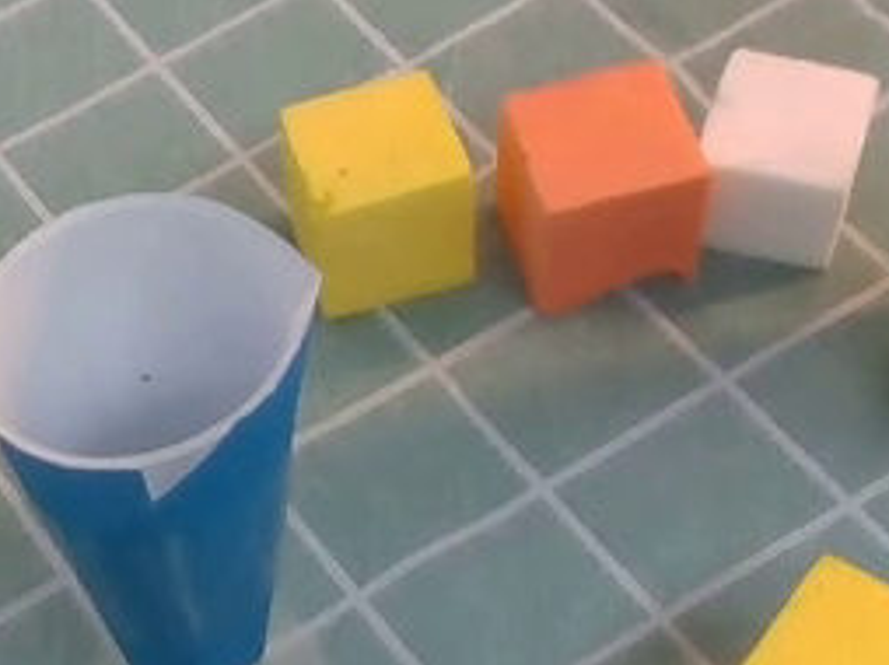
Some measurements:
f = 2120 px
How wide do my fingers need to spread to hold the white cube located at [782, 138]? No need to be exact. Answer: roughly 3 cm
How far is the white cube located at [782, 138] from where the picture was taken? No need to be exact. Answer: roughly 46 cm
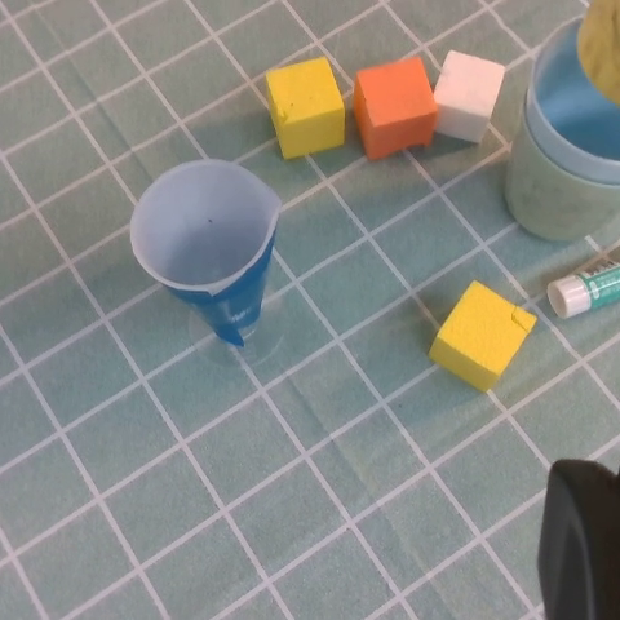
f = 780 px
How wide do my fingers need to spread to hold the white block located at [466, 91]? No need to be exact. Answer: roughly 3 cm
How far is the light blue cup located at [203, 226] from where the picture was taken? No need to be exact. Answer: roughly 34 cm
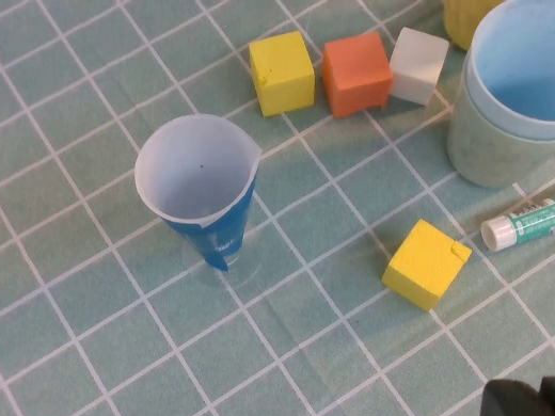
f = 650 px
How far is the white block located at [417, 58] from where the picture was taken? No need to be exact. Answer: roughly 42 cm
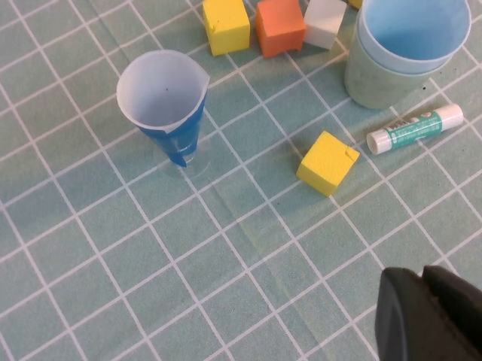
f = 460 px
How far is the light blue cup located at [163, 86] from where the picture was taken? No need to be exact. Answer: roughly 32 cm
